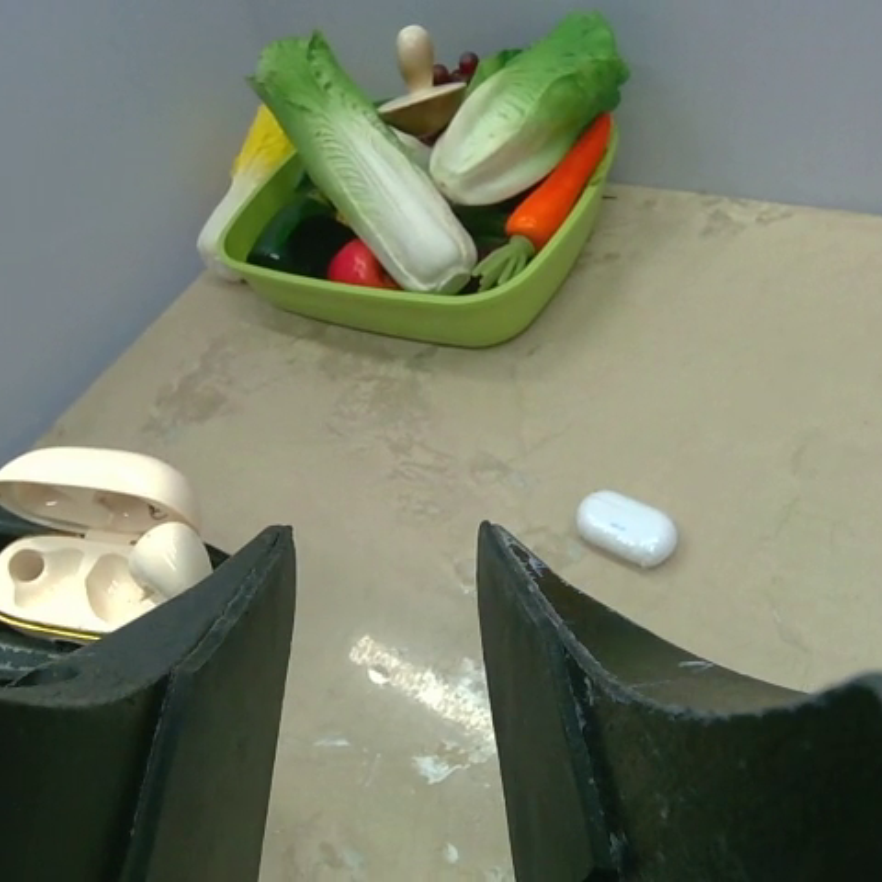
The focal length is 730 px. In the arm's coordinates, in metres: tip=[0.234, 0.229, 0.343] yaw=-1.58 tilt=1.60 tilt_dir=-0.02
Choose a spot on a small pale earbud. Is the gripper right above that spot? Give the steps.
Small pale earbud: pixel (168, 559)
Where the gripper would land: (574, 869)
Error right in the picture ≈ -0.042 m
Error up in the picture ≈ -0.003 m
Picture right, in the arm's axes = (cos(yaw), sin(yaw)) = (cos(-1.58), sin(-1.58)) = (-0.009, -1.000)
Picture up, in the arm's axes = (-sin(yaw), cos(yaw)) = (1.000, -0.009)
Move = error right * picture right + error up * picture up = -0.042 * (-0.009, -1.000) + (-0.003) * (1.000, -0.009) = (-0.003, 0.042) m
Target = tip + move = (0.234, 0.229) + (-0.003, 0.042) = (0.231, 0.271) m
Distance to move = sqrt((-0.003)^2 + 0.042^2) = 0.042 m
Lined up (within 0.02 m)? 0.042 >= 0.02, so no
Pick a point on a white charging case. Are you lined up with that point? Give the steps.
White charging case: pixel (63, 583)
Where the gripper would land: (574, 869)
Error right in the picture ≈ -0.073 m
Error up in the picture ≈ -0.001 m
Picture right, in the arm's axes = (cos(yaw), sin(yaw)) = (cos(-1.58), sin(-1.58)) = (-0.009, -1.000)
Picture up, in the arm's axes = (-sin(yaw), cos(yaw)) = (1.000, -0.009)
Move = error right * picture right + error up * picture up = -0.073 * (-0.009, -1.000) + (-0.001) * (1.000, -0.009) = (0.000, 0.073) m
Target = tip + move = (0.234, 0.229) + (0.000, 0.073) = (0.234, 0.302) m
Distance to move = sqrt(0.000^2 + 0.073^2) = 0.073 m
Lined up (within 0.02 m)? 0.073 >= 0.02, so no
